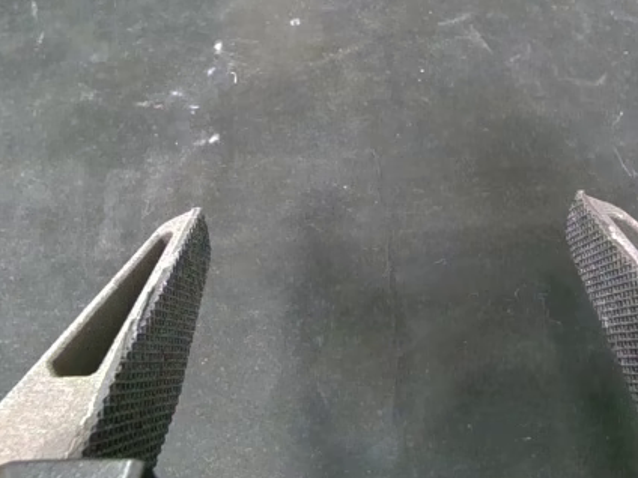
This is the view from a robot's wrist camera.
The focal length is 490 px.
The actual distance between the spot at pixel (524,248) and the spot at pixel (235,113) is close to 0.144 m.
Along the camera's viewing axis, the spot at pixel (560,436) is 0.169 m out.
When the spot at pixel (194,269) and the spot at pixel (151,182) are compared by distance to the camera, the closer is the spot at pixel (194,269).
